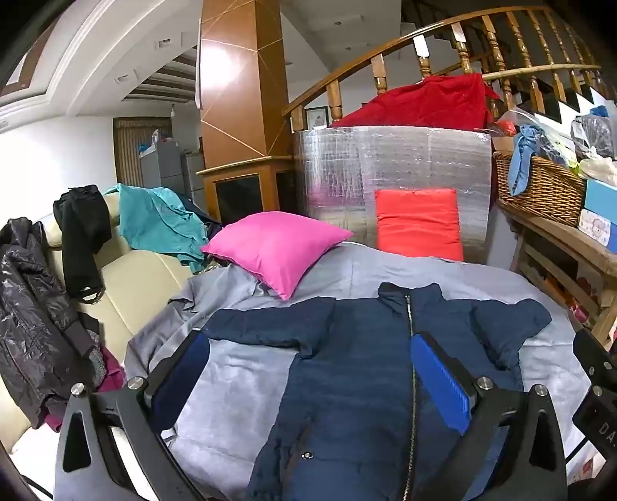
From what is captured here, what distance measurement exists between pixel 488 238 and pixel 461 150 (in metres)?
0.470

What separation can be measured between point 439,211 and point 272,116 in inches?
35.28

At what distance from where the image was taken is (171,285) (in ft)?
2.218

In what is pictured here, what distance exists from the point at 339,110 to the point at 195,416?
132.4 cm

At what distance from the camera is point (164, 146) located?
325.6 centimetres

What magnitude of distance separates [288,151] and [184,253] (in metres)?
0.766

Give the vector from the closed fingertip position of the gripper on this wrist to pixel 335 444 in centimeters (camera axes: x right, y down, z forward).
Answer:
(3.7, 20.5, 11.5)

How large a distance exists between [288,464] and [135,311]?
0.569 metres

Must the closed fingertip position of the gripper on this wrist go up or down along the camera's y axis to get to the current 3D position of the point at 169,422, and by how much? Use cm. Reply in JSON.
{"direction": "down", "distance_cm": 2.4}

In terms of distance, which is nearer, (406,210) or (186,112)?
(406,210)

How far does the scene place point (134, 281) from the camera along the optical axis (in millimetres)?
585

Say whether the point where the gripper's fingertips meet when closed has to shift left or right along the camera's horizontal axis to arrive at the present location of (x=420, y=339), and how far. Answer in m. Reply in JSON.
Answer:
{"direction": "right", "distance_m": 0.053}

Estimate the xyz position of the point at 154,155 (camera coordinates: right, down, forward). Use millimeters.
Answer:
(-2674, -1902, 3179)

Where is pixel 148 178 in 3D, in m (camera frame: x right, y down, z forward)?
(-2.910, -1.567, 3.405)

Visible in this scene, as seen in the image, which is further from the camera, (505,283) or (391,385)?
(505,283)

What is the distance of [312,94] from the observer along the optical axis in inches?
40.13

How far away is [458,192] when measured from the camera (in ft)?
3.038

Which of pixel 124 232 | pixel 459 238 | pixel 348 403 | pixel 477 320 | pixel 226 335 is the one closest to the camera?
pixel 348 403

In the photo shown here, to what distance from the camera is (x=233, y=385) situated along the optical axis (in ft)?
1.209

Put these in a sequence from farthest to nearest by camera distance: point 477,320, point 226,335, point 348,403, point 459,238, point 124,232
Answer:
1. point 459,238
2. point 124,232
3. point 226,335
4. point 477,320
5. point 348,403

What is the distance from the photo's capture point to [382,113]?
35.87 inches

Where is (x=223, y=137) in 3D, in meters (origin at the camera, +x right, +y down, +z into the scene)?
(-0.415, -0.628, 0.997)

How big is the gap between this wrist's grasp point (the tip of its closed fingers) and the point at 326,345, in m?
0.320

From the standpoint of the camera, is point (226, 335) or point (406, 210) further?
point (406, 210)

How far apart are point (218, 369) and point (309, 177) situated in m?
1.011

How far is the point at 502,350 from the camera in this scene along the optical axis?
292 millimetres

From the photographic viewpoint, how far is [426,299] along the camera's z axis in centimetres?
50.7
